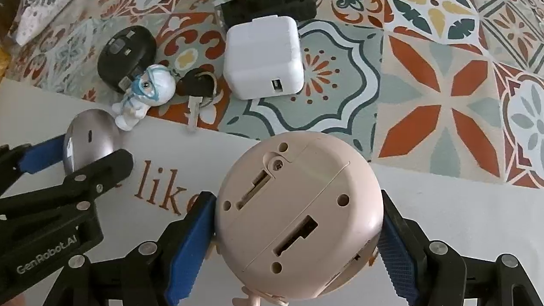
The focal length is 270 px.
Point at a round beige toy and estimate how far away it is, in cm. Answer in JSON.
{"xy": [301, 207], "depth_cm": 9.1}
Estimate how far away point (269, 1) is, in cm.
16.3
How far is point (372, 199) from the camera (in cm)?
8.9
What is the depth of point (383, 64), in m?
0.166
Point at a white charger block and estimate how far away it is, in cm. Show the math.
Pixel: (262, 61)
Edges: (224, 62), (300, 52)
Size in pixels = √((300 − 224)² + (62 − 52)²) = 77 px
Physical size ≈ 4.3 cm
Distance from the camera = focal length × physical size ÷ size in pixels = 270 × 4.3 ÷ 77 = 15.1 cm
